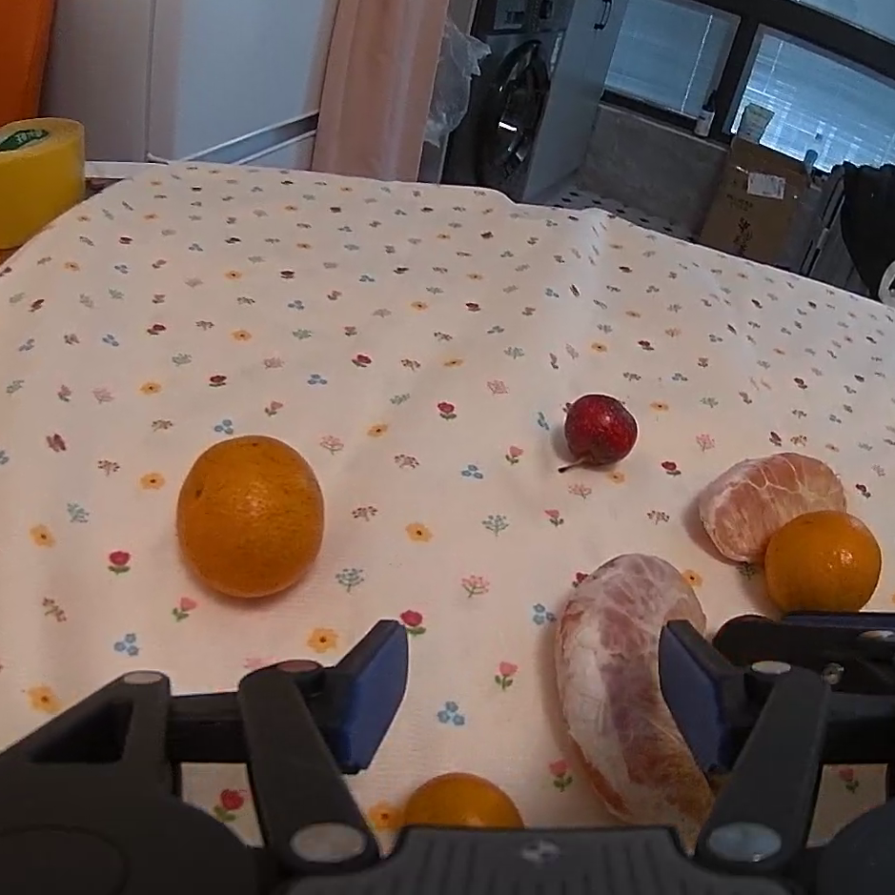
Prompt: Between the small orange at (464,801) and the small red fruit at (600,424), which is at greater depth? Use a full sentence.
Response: Of the pair the small orange at (464,801) and the small red fruit at (600,424), the one farther out is the small red fruit.

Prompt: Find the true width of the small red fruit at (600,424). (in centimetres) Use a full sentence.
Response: Side to side, the width of the small red fruit at (600,424) is about 2.6 centimetres.

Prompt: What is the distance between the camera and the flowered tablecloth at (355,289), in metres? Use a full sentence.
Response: The estimated depth of the flowered tablecloth at (355,289) from the camera is 0.308 metres.

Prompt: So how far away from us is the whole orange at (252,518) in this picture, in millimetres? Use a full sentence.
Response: The distance from the camera to the whole orange at (252,518) is 161 millimetres.

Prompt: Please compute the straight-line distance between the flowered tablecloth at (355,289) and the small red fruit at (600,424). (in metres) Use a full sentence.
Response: From the flowered tablecloth at (355,289) to the small red fruit at (600,424) it is 0.139 metres.

